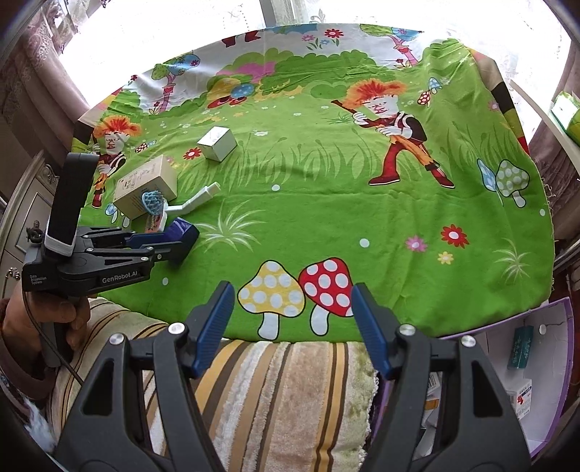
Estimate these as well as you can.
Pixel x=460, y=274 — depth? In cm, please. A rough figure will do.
approximately 17 centimetres
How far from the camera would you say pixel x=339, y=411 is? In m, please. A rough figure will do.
approximately 0.11 metres
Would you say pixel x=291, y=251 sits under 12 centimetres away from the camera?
no
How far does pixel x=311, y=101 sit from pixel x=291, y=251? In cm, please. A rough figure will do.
approximately 29 centimetres
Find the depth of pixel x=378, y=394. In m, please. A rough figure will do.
approximately 0.13 metres
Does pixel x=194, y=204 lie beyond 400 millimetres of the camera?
no
